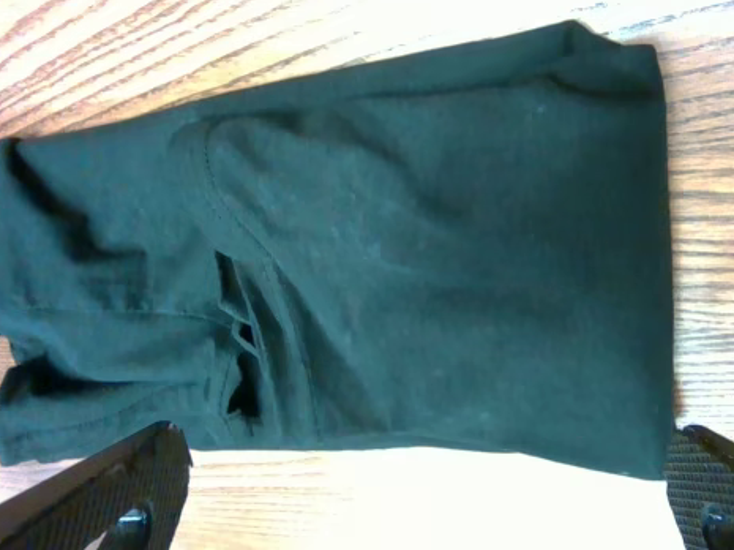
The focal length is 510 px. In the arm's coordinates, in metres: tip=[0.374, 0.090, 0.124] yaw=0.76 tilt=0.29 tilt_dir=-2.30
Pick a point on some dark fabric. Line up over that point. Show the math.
Dark fabric: pixel (333, 259)
Spot straight below the gripper: (517, 224)
Offset right in the picture ~ -0.079 m
Offset up in the picture ~ -0.025 m
Picture right, in the arm's axes = (cos(yaw), sin(yaw)) = (cos(0.76), sin(0.76)) = (0.725, 0.689)
Picture up, in the arm's axes = (-sin(yaw), cos(yaw)) = (-0.689, 0.725)
Move = offset right * picture right + offset up * picture up = -0.079 * (0.725, 0.689) + (-0.025) * (-0.689, 0.725) = (-0.040, -0.073) m
New position = tip + move = (0.374, 0.090) + (-0.040, -0.073) = (0.334, 0.017) m
Length of the move = sqrt((-0.040)**2 + (-0.073)**2) = 0.083 m
Lined up before the move (within 0.02 m)? 0.083 >= 0.02, so no
